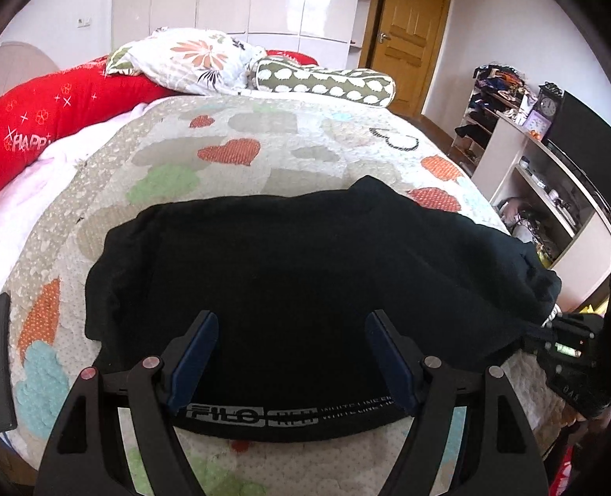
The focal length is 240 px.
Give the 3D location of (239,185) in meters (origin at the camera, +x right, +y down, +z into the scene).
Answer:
(-0.074, -0.072, 0.261)

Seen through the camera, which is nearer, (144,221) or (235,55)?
(144,221)

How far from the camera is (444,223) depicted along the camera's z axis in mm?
244

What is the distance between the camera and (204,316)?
0.105 m

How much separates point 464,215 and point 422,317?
0.218 meters

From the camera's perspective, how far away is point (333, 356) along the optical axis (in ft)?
0.449

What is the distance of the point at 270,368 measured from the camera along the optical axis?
0.126 meters

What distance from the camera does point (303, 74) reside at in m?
0.528

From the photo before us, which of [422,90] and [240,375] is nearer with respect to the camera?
[240,375]

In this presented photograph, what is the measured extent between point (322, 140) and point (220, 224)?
0.873 ft

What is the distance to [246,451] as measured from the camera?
0.101m

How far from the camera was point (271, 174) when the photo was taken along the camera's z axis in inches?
11.11

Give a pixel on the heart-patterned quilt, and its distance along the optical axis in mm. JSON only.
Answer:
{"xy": [242, 126], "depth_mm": 370}

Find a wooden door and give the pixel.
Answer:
(406, 44)

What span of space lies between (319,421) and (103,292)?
15.4cm

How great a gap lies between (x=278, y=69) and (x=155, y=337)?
65.6cm

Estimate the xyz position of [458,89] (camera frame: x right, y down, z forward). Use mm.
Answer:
(1726, -1746, 1831)

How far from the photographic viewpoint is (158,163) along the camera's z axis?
0.277m

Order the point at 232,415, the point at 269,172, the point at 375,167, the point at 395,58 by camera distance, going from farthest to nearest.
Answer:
the point at 395,58 → the point at 375,167 → the point at 269,172 → the point at 232,415
